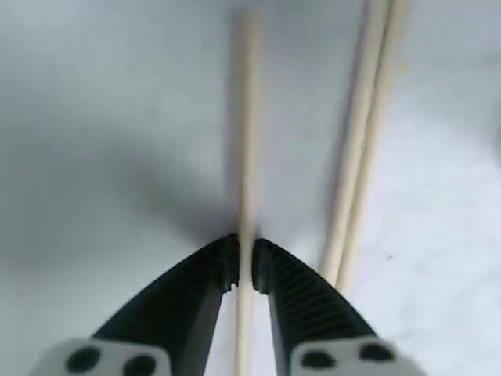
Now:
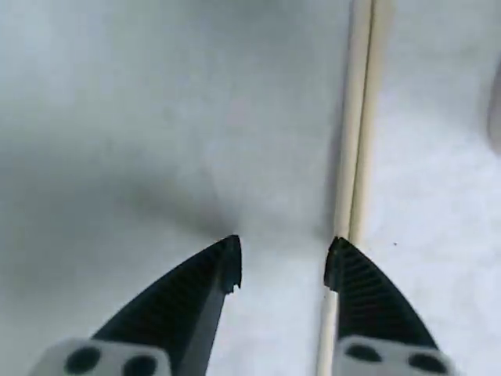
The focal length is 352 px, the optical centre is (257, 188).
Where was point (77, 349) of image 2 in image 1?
on the gripper
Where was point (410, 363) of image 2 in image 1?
on the gripper
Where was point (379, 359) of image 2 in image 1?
on the gripper
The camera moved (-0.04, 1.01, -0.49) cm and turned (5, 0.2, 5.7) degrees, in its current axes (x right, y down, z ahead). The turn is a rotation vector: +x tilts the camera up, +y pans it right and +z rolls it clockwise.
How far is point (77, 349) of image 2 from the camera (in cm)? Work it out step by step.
In image 1: it moves with the camera, so can't triangulate
Depth ≈ 7.6 cm
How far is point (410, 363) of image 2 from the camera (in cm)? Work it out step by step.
In image 1: it moves with the camera, so can't triangulate
Depth ≈ 7.6 cm
